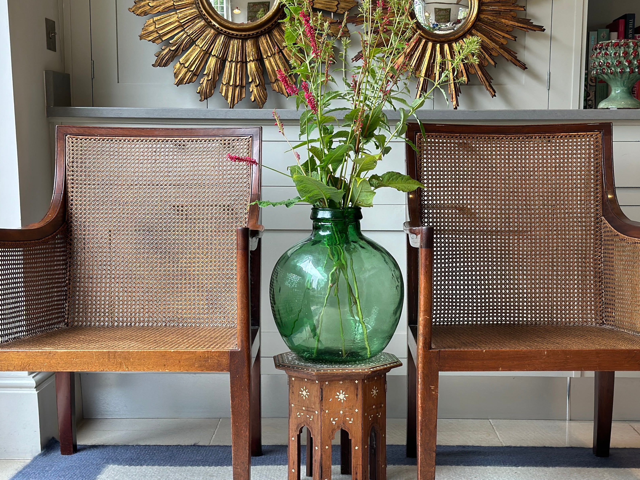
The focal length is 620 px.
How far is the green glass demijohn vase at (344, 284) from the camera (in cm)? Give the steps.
Edges: (338, 208), (338, 363)
Physical size ≈ 34.1 cm
Size in pixels = 363 - 208 = 155 px
Distance from the camera = focal length · physical size / size in pixels = 620 · 34.1 / 155 = 136.4 cm
